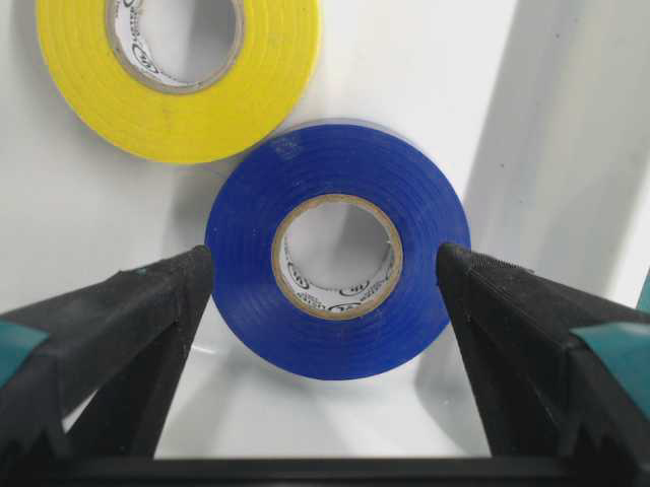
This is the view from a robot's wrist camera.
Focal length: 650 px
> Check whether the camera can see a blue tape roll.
yes
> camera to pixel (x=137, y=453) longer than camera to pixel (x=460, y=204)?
no
